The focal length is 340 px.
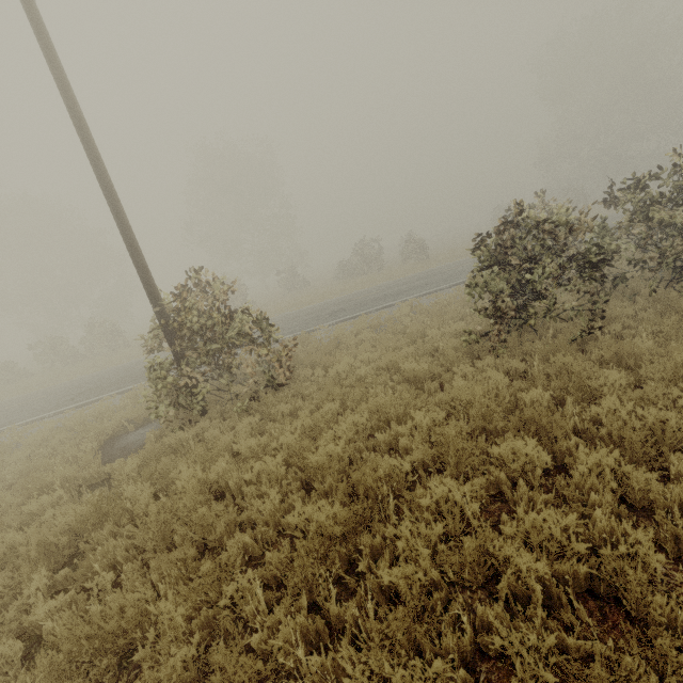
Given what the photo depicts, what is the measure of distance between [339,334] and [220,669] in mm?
9134

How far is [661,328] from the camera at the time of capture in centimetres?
599

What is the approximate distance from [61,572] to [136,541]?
99cm

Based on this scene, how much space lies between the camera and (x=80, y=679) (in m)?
3.12

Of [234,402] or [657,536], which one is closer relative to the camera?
[657,536]

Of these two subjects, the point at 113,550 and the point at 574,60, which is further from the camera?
the point at 574,60

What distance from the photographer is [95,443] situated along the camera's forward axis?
354 inches

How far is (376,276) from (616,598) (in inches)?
1009

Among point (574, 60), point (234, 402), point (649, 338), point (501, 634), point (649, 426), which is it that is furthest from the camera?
point (574, 60)

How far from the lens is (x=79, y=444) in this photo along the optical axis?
31.9 ft

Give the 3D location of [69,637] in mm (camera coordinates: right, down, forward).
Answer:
(-2620, 2857, 3295)

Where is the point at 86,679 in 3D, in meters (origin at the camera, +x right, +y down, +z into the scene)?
(-2.38, 3.16, 3.19)

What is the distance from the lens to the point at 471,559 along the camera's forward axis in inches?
124

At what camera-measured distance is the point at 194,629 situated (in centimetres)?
347

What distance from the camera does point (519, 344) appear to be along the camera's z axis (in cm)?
748

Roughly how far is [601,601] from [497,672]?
1104 millimetres

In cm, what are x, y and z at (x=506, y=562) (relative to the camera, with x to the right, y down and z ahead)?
(152, 204, 315)

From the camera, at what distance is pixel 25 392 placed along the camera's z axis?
19797mm

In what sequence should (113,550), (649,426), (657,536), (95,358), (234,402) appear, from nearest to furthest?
(657,536)
(649,426)
(113,550)
(234,402)
(95,358)

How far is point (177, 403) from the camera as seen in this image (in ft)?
26.9

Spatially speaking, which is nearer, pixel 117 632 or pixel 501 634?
pixel 501 634
